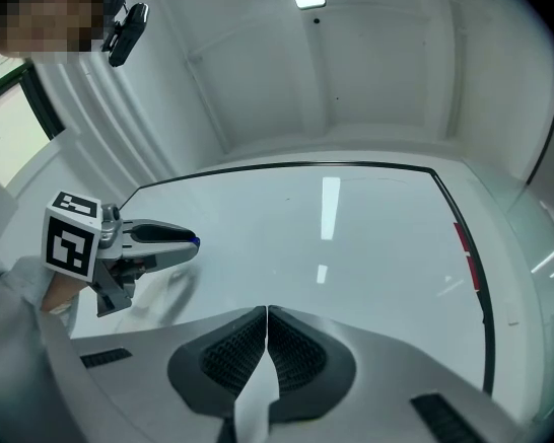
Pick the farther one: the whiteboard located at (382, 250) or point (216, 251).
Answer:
point (216, 251)
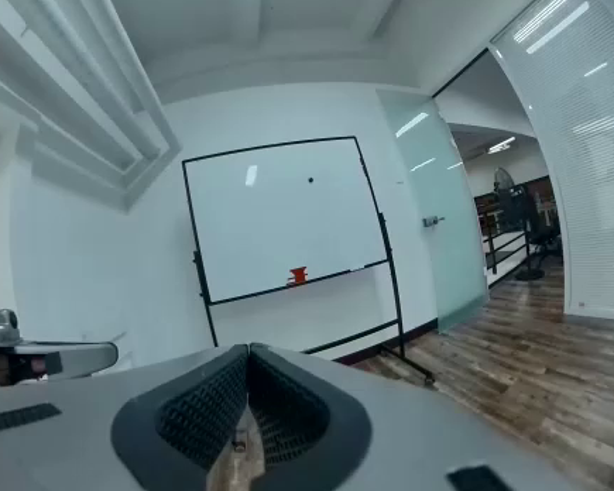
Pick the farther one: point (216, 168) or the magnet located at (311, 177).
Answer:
magnet located at (311, 177)
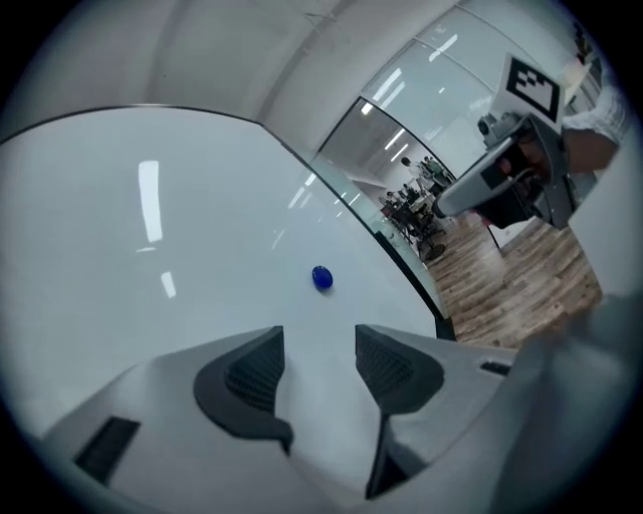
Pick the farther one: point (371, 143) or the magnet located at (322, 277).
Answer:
point (371, 143)
